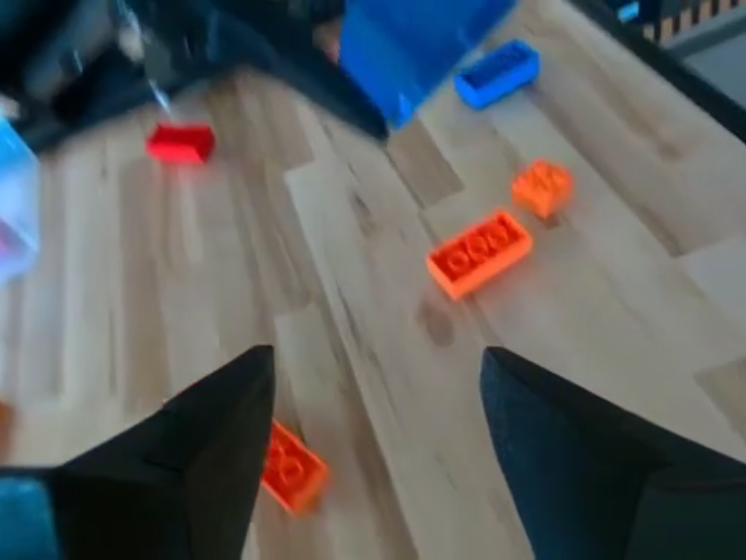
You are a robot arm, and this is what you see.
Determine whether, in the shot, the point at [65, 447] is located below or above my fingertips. below
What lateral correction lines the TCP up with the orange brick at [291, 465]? left: 4.0 cm
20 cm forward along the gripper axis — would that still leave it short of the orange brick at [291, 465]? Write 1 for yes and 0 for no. 0
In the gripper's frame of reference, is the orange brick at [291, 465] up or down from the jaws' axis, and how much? down: 14.7 cm
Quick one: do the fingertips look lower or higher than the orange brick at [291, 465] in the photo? higher
